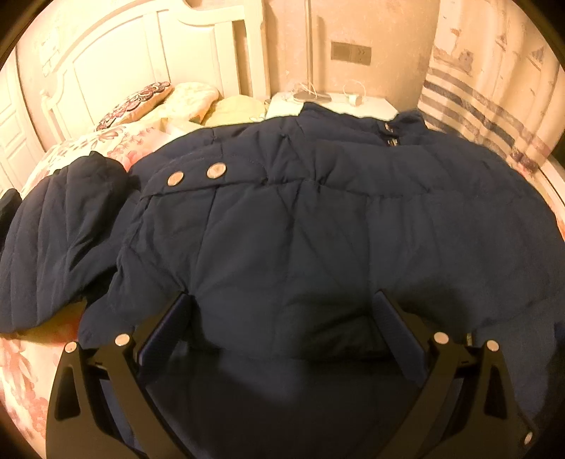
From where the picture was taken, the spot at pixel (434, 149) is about 174 mm away.
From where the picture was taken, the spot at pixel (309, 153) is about 137 mm away.
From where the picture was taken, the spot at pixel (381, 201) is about 137 mm away.
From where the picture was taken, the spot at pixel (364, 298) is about 105 mm away.
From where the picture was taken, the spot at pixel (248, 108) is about 685 mm away.
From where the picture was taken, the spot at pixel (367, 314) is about 103 mm away.
